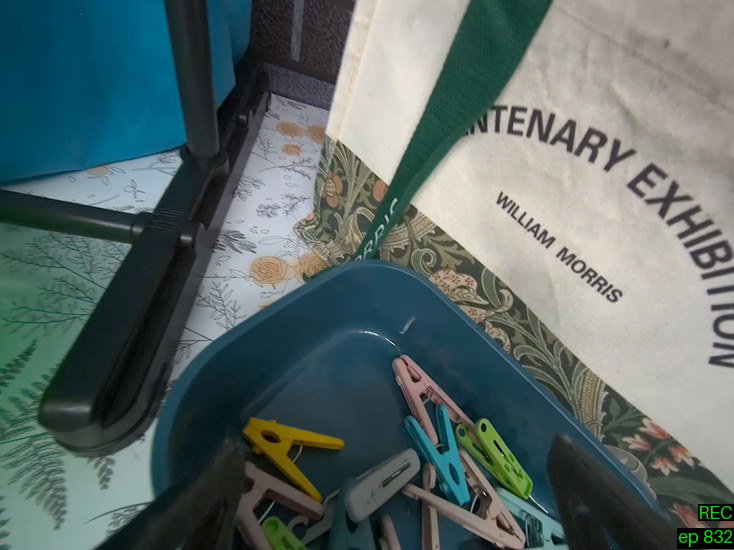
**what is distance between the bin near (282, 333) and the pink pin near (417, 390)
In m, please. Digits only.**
0.097

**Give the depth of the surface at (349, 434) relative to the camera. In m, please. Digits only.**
0.193

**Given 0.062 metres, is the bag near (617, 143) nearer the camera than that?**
no

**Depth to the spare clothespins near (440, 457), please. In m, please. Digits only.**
0.181

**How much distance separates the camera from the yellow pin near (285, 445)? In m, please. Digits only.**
0.174

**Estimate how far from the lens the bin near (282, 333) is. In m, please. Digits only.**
0.180

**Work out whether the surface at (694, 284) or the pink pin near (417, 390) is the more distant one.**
pink pin near (417, 390)

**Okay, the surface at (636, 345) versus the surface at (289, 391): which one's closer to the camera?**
surface at (636, 345)

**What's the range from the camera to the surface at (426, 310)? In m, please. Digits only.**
0.206

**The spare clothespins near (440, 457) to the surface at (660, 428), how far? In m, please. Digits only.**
0.121

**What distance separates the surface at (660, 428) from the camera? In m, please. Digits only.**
0.154

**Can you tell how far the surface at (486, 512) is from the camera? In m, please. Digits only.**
0.172

